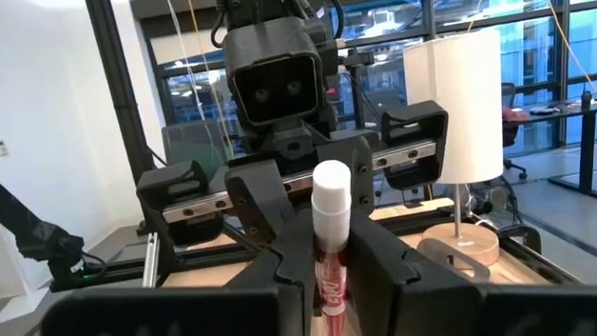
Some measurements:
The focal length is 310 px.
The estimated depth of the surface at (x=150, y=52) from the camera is 3.50m.
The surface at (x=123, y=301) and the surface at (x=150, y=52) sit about 4.06m from each other.
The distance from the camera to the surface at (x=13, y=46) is 2.75m.
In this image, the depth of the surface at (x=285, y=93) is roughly 0.17m.
